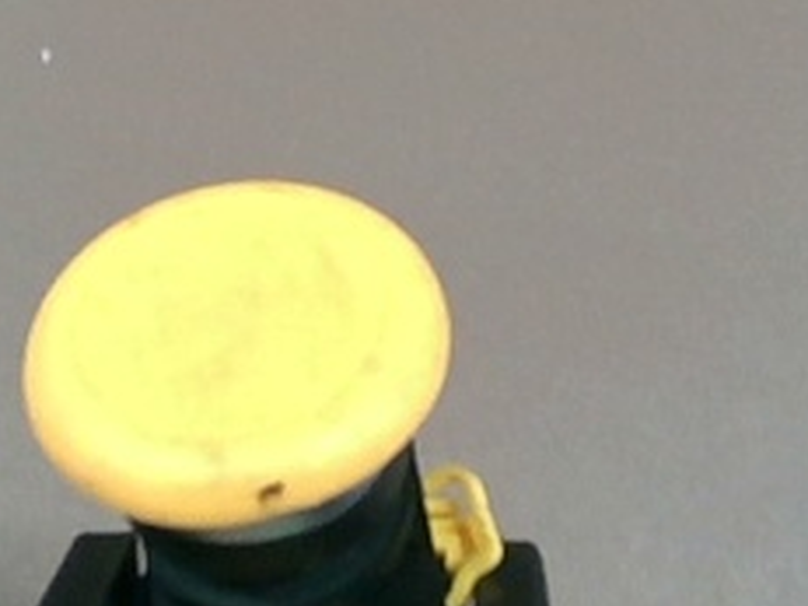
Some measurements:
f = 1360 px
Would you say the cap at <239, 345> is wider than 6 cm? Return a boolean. False
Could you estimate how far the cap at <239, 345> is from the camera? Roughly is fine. Approximately 12 cm
